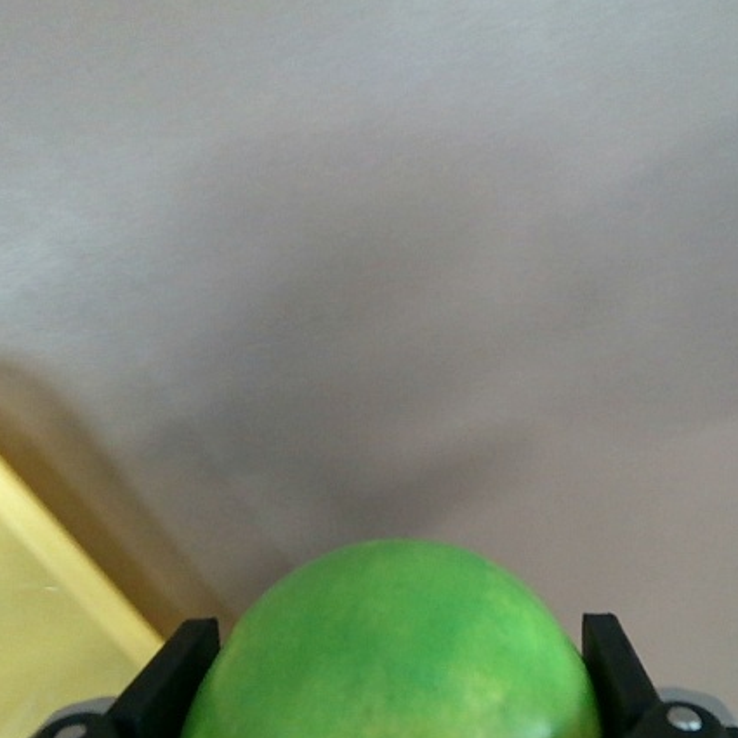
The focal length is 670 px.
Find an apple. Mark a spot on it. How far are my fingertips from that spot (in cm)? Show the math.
Where the fingertips would meet: pixel (400, 632), depth ≈ 16.4 cm
Apple: pixel (400, 671), depth ≈ 10.7 cm
Forward = object depth - fingertip depth = 10.7 - 16.4 = -5.7 cm
Right of the fingertips ≈ 0.4 cm
Down from the fingertips ≈ -1.4 cm
Straight-line distance = √(forward² + right² + down²) = √((-5.7)² + 0.4² + (-1.4)²) = 5.9 cm
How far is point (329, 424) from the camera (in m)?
0.281
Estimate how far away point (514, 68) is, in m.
0.226
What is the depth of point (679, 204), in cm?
24.6
